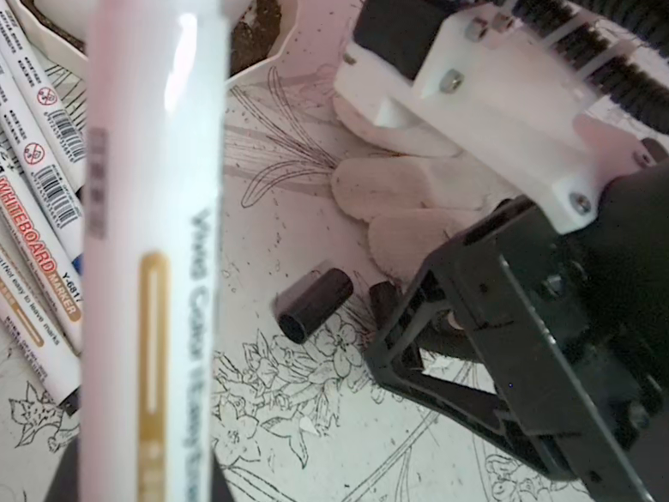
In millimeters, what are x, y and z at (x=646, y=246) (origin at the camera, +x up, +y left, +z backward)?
(3, -71, -175)

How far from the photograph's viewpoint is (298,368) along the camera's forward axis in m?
0.247

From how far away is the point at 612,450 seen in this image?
0.169 metres

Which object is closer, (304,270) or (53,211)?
(53,211)

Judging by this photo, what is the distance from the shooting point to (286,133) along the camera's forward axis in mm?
290

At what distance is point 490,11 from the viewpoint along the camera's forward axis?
0.620ft

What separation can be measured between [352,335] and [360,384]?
18mm

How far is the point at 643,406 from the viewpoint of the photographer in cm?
17.9

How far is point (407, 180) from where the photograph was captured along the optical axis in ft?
1.024

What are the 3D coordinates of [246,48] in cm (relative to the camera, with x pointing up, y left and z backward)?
(9.7, 4.4, -29.2)

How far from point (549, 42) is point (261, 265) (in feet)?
0.423

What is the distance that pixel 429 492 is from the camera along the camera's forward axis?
258 millimetres

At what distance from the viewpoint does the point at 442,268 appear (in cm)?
19.5

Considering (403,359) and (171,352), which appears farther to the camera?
(403,359)

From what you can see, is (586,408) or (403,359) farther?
(403,359)

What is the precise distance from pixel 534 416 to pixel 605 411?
0.62 inches
